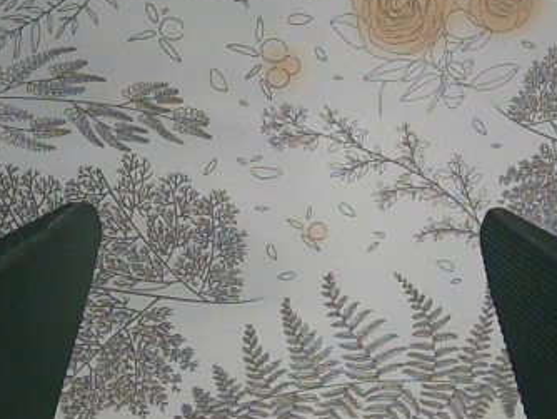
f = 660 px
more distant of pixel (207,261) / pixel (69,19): pixel (207,261)
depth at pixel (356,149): 24.9 cm
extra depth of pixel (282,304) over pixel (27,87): 4.7 cm
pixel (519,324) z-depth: 12.6 cm
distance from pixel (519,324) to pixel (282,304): 14.5 cm
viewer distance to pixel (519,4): 24.3 cm
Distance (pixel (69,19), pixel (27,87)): 2.7 cm
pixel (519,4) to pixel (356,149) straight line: 8.5 cm
